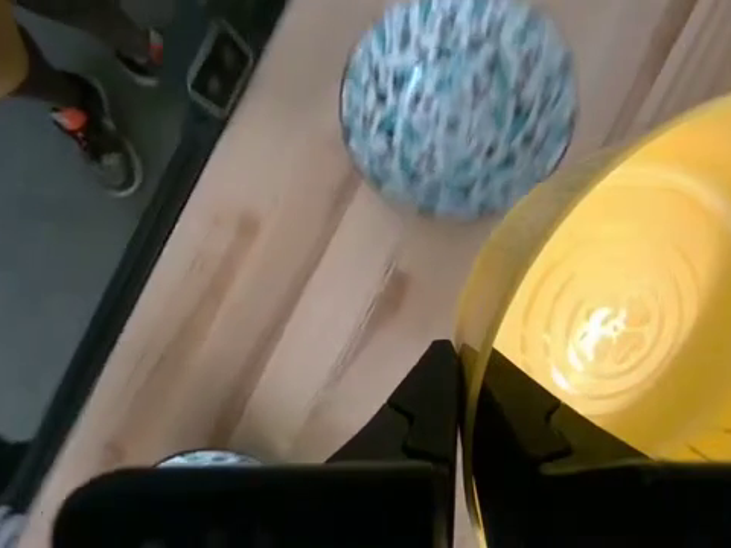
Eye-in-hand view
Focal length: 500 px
Report the depth value at the yellow bowl at <666, 289>. A rough figure will do.
0.13 metres.
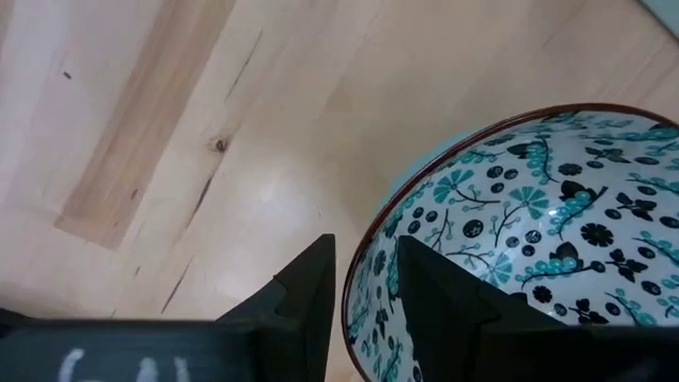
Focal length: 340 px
Report the depth value at the patterned bowl at <530, 223>. A rough figure will do.
0.14 metres.
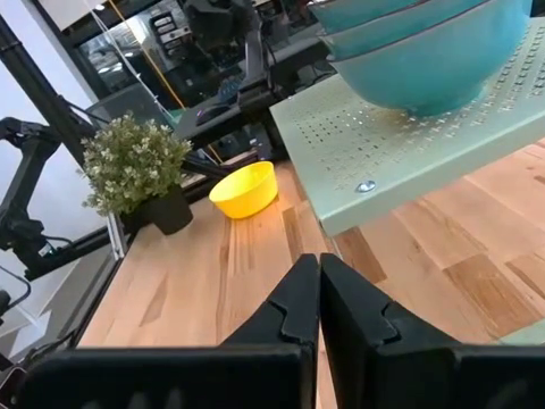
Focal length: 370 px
Report the depth value at the stand at <461, 114>. A rough figure will do.
0.21 metres.
